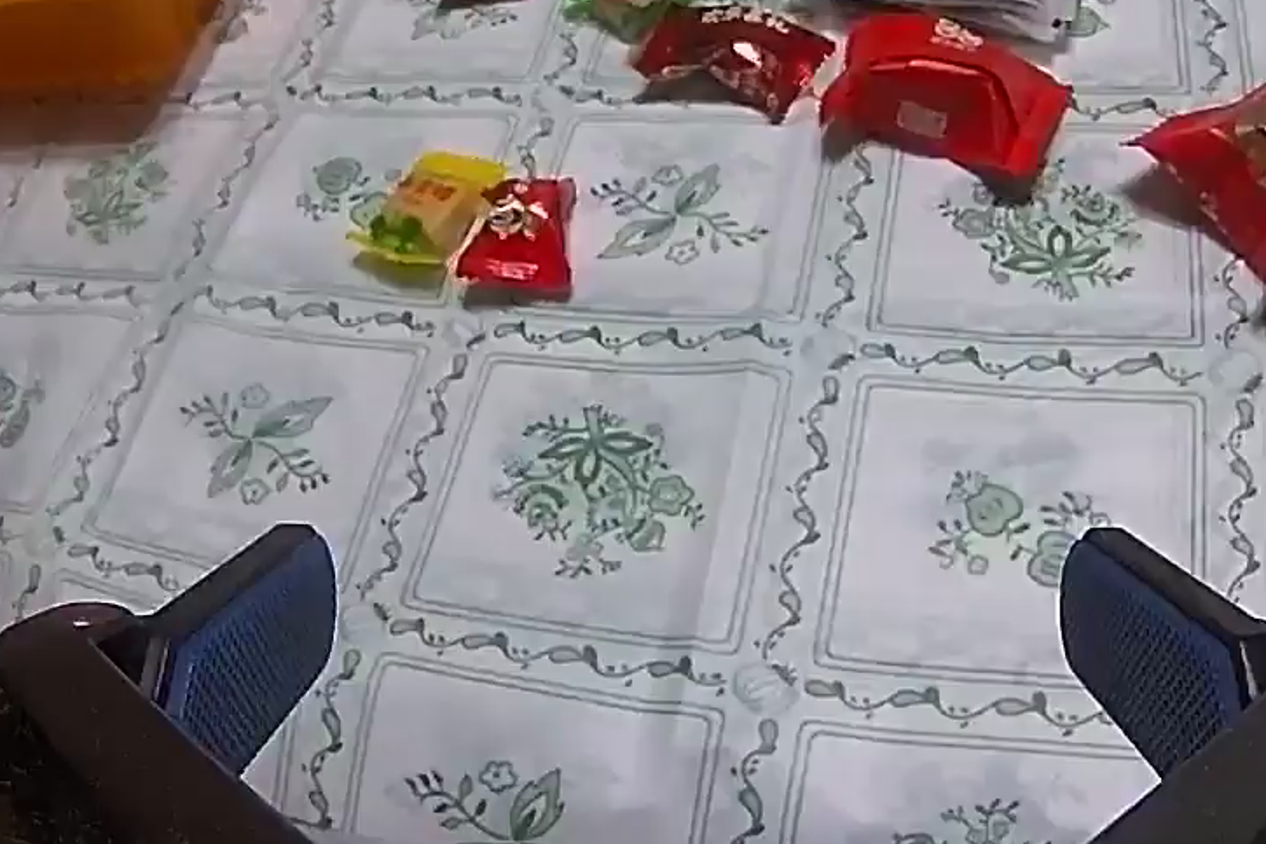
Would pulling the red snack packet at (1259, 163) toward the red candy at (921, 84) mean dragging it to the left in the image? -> yes
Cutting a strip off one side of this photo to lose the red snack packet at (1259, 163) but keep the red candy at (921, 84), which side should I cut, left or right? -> right
